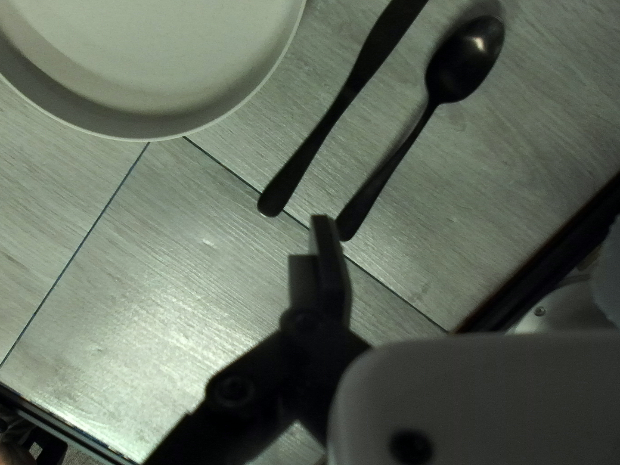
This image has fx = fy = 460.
From where the picture was taken, point 340,75 is about 34.8 centimeters away.
Along the camera's viewing axis, point 434,373 is 7.9 centimeters out.
Between point 357,204 and point 483,346, the more distant from the lens is point 357,204.
A string stretched from point 434,373 to point 483,346 would measure 1.2 centimeters.
From point 340,75 to point 470,255 it is 18.4 centimeters.
